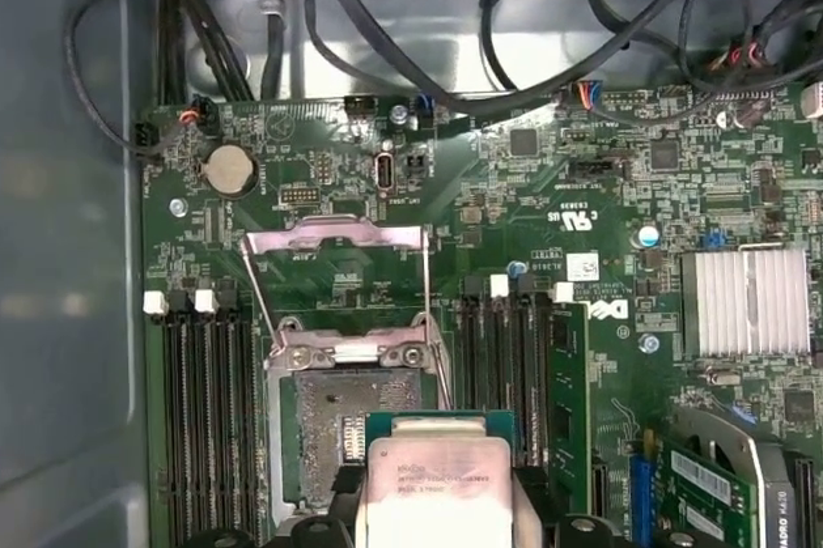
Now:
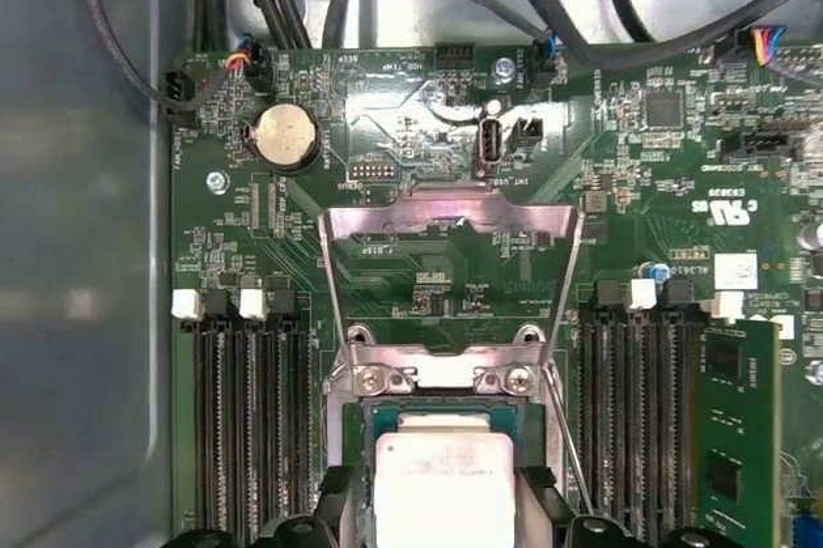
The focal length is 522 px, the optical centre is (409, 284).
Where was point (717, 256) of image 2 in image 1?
[568, 255]
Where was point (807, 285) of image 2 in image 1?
[637, 276]
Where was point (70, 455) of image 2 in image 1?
[67, 414]
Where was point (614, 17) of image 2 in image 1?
[489, 70]
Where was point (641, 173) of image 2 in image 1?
[508, 192]
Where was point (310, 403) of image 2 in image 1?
[255, 378]
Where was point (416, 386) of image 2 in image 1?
[335, 362]
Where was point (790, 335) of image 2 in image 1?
[625, 315]
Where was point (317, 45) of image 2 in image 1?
[257, 94]
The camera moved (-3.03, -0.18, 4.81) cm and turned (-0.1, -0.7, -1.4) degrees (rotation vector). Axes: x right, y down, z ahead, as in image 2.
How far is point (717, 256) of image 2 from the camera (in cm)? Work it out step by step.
In image 1: (568, 255)
Lens distortion: small
Without the rotation = (568, 255) rotated by (0.1, 0.7, 1.4) degrees = (576, 258)
Shift in x = 576 − 717 = -141 px
Pixels from centre = 576 − 409 = 167 px
Depth = (focal length × move right − pixels from centre × move ahead) ÷ shift = (522 × (-3.03) − 167 × 4.81) ÷ (-141) = (-1581.66 − 803.27) ÷ (-141) = -2384.93 ÷ (-141) = 16.9 cm
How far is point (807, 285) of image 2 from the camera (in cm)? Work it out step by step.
In image 1: (637, 276)
Lens distortion: small
Without the rotation = (637, 276) rotated by (0.1, 0.7, 1.4) degrees = (645, 281)
Shift in x = 645 − 807 = -162 px
Pixels from centre = 645 − 409 = 236 px
Depth = (focal length × move right − pixels from centre × move ahead) ÷ shift = (522 × (-3.03) − 236 × 4.81) ÷ (-162) = (-1581.66 − 1135.16) ÷ (-162) = -2716.82 ÷ (-162) = 16.8 cm
